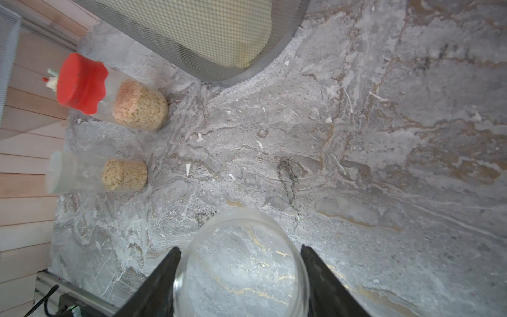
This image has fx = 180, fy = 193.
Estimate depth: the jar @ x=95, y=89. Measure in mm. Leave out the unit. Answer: 225
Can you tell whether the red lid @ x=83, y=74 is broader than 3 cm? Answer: yep
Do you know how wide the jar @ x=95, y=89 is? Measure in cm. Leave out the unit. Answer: 7.0
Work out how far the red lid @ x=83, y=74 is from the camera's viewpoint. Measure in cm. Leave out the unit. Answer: 21.7
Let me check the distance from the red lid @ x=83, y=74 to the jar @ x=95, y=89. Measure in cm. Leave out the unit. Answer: 1.9
